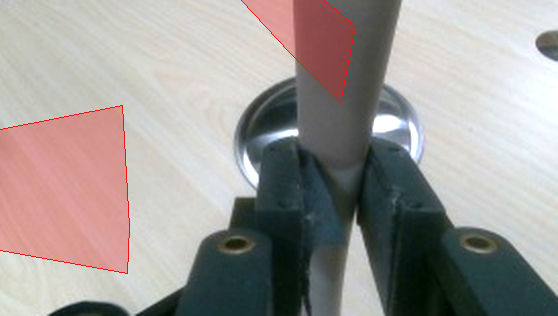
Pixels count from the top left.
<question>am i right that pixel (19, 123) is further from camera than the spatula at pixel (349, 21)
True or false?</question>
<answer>True</answer>
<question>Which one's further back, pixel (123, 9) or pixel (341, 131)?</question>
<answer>Pixel (123, 9)</answer>
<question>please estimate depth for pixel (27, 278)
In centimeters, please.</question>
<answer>30.2cm</answer>
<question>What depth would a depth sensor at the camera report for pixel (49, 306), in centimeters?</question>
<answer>28.8cm</answer>
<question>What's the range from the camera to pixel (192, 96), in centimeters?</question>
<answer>39.2cm</answer>
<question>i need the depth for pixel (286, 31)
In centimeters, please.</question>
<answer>43.5cm</answer>
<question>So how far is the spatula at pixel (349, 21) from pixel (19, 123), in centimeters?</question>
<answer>40.7cm</answer>
